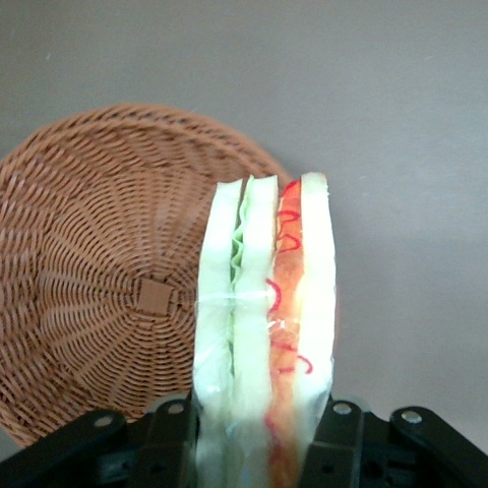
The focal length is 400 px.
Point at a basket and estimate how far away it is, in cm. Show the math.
Pixel: (86, 221)
Opposite edges: (13, 438), (169, 108)
Apparent size = √((169 − 13)² + (438 − 108)²) = 365 px
Actual size ≈ 27.9 cm
Distance from the camera = focal length × actual size / apparent size = 400 × 27.9 / 365 = 30.6 cm
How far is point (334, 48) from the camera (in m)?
0.323
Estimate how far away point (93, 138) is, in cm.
28.8
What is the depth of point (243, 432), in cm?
11.1
